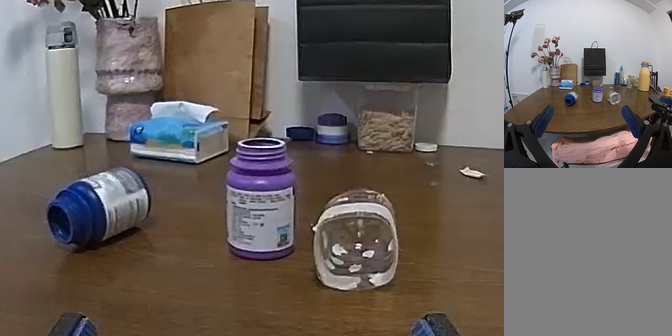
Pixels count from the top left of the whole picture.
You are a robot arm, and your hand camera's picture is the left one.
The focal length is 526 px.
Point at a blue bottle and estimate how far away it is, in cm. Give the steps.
Position in the image: (98, 217)
Edges: (86, 176), (110, 241)
Size in pixels = sqrt((110 - 86)**2 + (241 - 176)**2) = 69 px
Real size ~ 6.6 cm
Distance = focal length * real size / size in pixels = 526 * 6.6 / 69 = 50.3 cm
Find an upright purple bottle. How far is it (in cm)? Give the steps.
Position in the image: (259, 200)
Edges: (261, 137), (261, 260)
Size in pixels = 260 - 137 = 123 px
Real size ~ 10.8 cm
Distance = focal length * real size / size in pixels = 526 * 10.8 / 123 = 46.2 cm
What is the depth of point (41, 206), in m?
0.618
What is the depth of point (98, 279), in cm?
42.5
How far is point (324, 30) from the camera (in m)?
0.836
